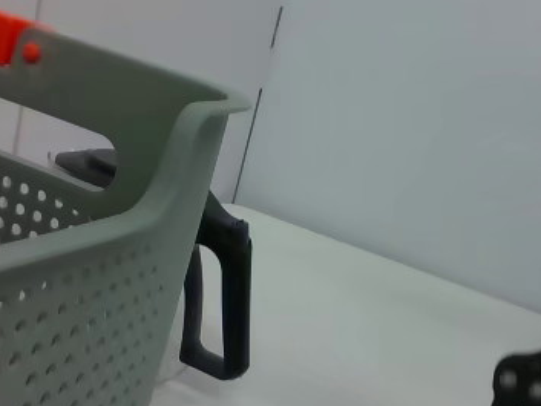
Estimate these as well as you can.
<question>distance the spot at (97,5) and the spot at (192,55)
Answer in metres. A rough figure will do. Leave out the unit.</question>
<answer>0.16</answer>
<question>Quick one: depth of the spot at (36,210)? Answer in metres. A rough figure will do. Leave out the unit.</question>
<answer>0.44</answer>
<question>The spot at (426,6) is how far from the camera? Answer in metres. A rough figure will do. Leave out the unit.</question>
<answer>0.93</answer>
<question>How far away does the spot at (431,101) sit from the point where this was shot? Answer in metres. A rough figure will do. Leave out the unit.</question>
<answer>0.94</answer>
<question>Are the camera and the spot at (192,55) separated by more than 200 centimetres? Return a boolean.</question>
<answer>false</answer>
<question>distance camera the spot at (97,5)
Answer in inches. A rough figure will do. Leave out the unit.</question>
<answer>28</answer>
